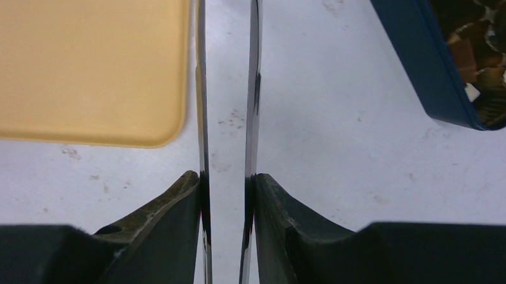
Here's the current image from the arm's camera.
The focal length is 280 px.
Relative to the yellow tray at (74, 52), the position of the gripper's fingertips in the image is lower.
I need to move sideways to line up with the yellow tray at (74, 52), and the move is 14 cm left.
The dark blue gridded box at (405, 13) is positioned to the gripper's right.
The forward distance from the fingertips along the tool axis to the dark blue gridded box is 14 cm.
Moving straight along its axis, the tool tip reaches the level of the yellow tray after 14 cm.
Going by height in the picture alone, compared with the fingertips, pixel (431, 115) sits higher.
